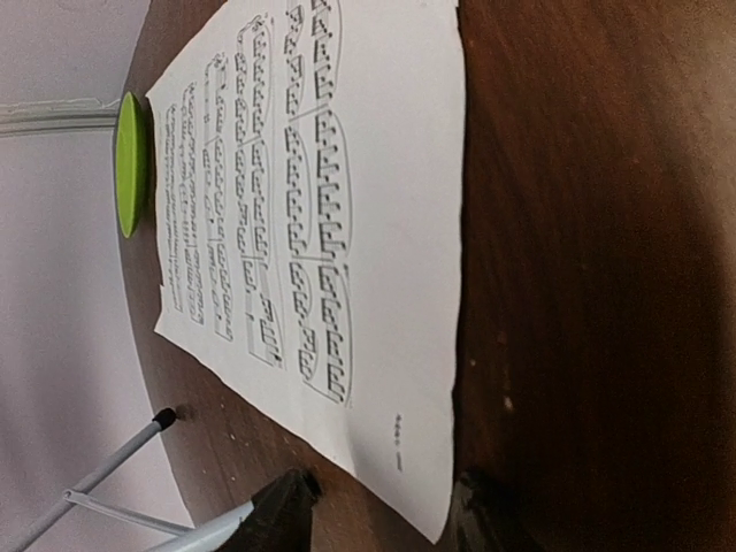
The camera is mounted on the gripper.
Question: does the tabletop near (598,230) exceed 0.03 metres in distance from the camera
Yes or no?
Answer: Yes.

Question: I want to know how far the white sheet near (345,173) is from the camera.
Answer: Roughly 0.110 metres.

Question: how much deeper in the frame is point (355,450) than point (429,107)
Answer: Roughly 0.042 metres.

Question: How far into the scene is point (679,473), counting from the camera?
Answer: Roughly 0.054 metres.

Question: Is the camera closer to point (113,116) than to point (434,482)? Yes or no?
Answer: No.

Question: How far is point (397,148) from where the picture was taken?
Answer: Roughly 0.095 metres.

